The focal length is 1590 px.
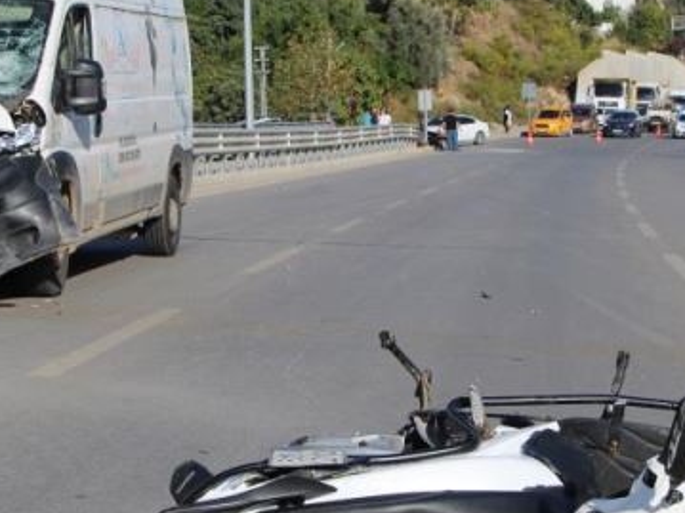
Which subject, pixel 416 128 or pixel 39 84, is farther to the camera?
pixel 416 128

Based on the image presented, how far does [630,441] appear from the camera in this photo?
4.41 m

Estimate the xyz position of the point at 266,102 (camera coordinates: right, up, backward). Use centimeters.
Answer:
(-310, 630, -6511)

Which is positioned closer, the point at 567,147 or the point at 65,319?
the point at 65,319

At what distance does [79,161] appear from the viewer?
42.1 feet

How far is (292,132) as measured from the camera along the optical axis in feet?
141

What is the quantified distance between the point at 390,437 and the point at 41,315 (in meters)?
7.21

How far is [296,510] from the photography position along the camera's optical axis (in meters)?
4.10

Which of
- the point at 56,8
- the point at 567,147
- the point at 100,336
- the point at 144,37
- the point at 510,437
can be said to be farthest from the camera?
the point at 567,147

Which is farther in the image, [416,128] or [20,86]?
[416,128]

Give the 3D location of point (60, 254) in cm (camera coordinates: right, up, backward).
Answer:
(-218, 1, -1240)

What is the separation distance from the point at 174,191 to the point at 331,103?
5090 centimetres

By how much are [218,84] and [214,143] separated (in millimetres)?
36606

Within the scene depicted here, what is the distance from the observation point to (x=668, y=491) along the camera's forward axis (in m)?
3.76

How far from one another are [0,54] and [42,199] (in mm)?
1760

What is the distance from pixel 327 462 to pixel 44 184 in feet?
24.4

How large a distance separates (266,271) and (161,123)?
211 cm

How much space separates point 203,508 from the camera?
4223mm

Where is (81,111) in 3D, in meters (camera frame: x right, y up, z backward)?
(-2.03, 1.13, -12.46)

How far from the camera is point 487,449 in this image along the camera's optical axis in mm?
4326

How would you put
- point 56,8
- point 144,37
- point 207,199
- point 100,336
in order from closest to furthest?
point 100,336
point 56,8
point 144,37
point 207,199

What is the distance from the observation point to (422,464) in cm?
421

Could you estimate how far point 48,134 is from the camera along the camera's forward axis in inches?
482
